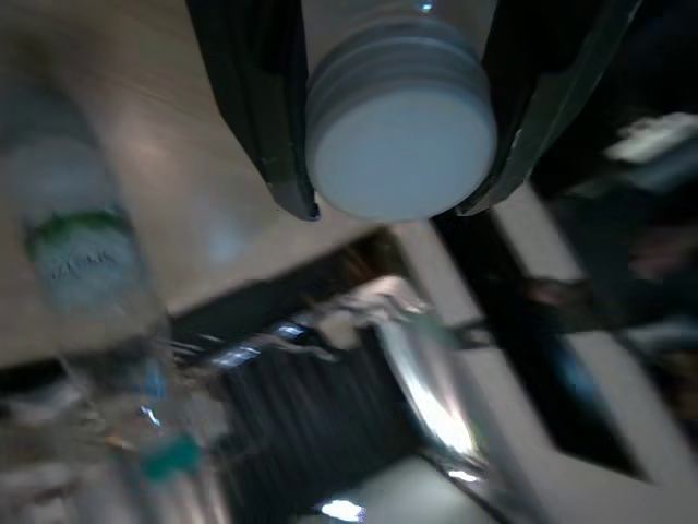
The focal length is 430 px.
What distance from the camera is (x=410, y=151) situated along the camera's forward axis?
0.246ft

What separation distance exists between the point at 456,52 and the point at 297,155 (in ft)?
0.102

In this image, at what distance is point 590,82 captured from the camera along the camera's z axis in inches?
2.63

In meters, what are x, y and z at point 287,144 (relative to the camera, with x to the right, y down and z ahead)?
(-0.011, -0.020, 0.073)

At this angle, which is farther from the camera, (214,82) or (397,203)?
(397,203)

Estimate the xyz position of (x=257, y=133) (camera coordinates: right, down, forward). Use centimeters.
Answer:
(-1.5, -2.1, 7.1)

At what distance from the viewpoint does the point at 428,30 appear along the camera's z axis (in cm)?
6.9

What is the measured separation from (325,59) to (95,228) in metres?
0.238

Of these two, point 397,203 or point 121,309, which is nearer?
point 397,203

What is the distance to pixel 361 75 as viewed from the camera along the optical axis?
0.068 metres

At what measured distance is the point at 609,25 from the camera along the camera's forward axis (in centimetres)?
6.0

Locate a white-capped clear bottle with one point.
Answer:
(401,140)

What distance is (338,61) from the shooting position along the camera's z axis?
0.071 m

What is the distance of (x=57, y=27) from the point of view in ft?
0.641

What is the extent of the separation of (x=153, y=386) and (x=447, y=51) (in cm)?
24.1

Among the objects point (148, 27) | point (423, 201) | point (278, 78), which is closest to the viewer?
point (278, 78)

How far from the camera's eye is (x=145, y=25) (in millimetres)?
213

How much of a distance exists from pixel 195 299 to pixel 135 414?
1.547ft
